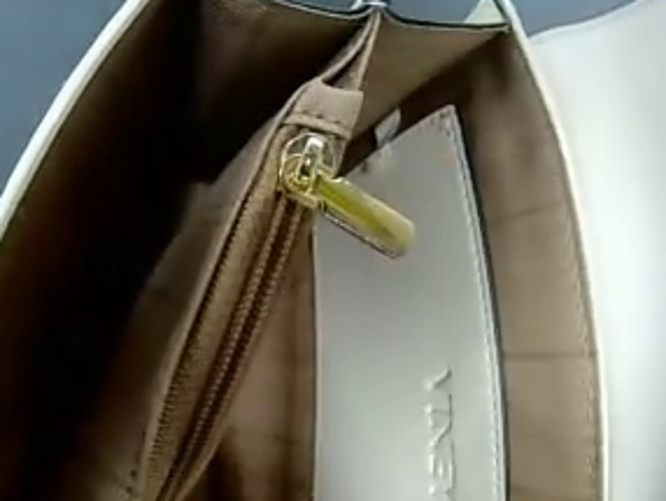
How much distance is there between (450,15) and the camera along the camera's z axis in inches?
10.09

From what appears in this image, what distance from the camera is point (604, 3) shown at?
0.321 meters

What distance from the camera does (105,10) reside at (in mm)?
204

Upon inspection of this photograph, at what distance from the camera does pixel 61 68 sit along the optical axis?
0.189 metres

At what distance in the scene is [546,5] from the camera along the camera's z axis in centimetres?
29.0

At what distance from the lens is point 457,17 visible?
0.257 m
